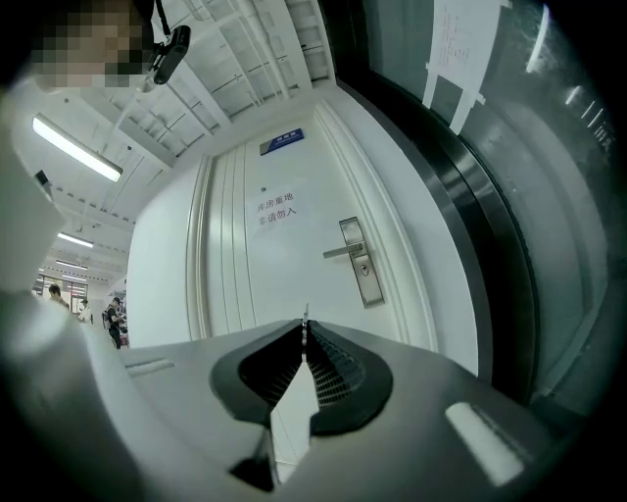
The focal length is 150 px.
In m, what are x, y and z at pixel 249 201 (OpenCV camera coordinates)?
(-0.337, -0.249, 0.737)

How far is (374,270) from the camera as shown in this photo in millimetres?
490

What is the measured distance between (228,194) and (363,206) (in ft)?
2.533

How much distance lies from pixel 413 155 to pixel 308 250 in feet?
1.961

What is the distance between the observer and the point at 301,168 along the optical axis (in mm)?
698

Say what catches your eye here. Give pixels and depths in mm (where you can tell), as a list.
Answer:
- key (305, 318)
- lock (362, 262): 506 mm

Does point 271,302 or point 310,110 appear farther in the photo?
point 310,110

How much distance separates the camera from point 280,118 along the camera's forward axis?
0.849 m

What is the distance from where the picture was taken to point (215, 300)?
64.8 cm

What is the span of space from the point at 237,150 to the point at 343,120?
30.25 inches

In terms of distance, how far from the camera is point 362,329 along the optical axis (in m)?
0.456

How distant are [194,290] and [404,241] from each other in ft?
3.212

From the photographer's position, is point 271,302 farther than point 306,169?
No

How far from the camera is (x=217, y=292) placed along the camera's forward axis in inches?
25.74

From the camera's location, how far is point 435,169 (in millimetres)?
413

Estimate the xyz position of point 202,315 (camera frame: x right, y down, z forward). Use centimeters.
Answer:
(-55.7, 34.0, 61.1)

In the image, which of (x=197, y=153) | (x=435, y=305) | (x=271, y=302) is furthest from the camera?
(x=197, y=153)

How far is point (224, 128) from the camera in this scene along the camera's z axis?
106.1cm
